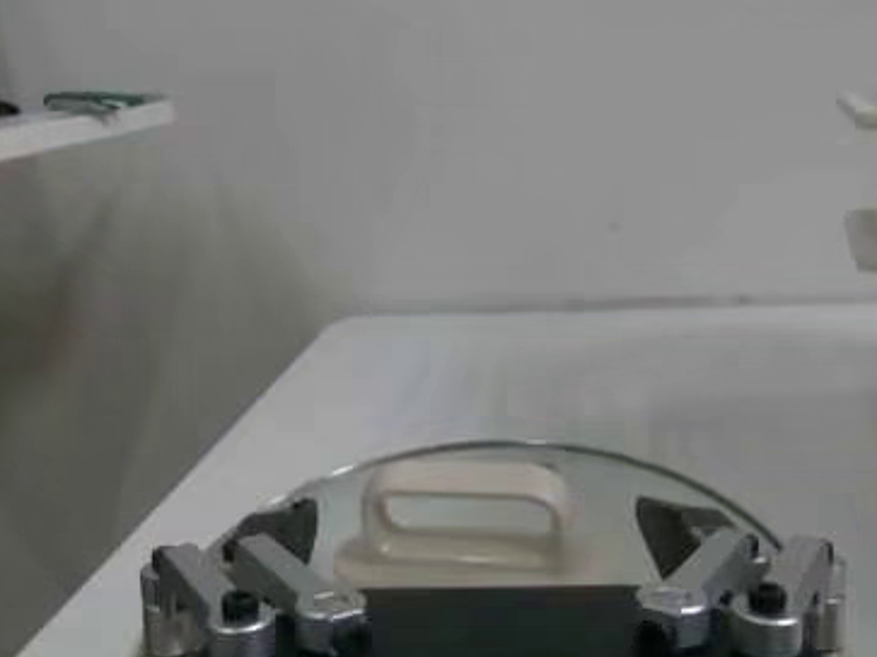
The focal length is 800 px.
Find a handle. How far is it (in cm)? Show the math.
Location: (438, 481)
Endpoints: (362, 507), (570, 518)
Size in pixels = sqrt((570 - 362)^2 + (518 - 507)^2) = 208 px
Real size ≈ 8.4 cm
Depth = focal length * real size / size in pixels = 800 * 8.4 / 208 = 32.3 cm
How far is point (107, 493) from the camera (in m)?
0.868
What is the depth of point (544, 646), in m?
0.154
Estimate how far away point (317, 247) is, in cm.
72.8
